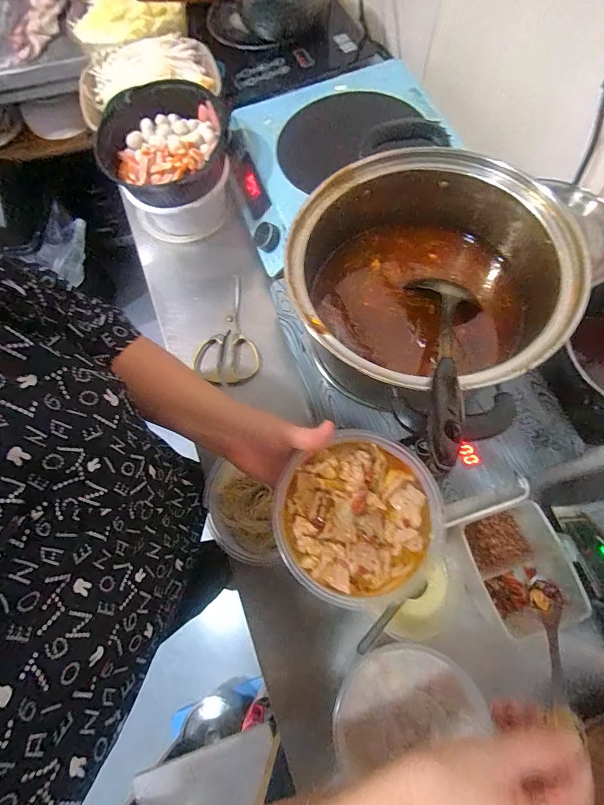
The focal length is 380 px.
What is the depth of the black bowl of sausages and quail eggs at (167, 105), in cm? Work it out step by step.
Endpoints: (94, 147), (226, 147)
Actual span ≈ 20.4 cm
Apparent span = 226 - 94 = 132 px
Distance = focal length · actual span / apparent span = 380 · 20.4 / 132 = 58.7 cm
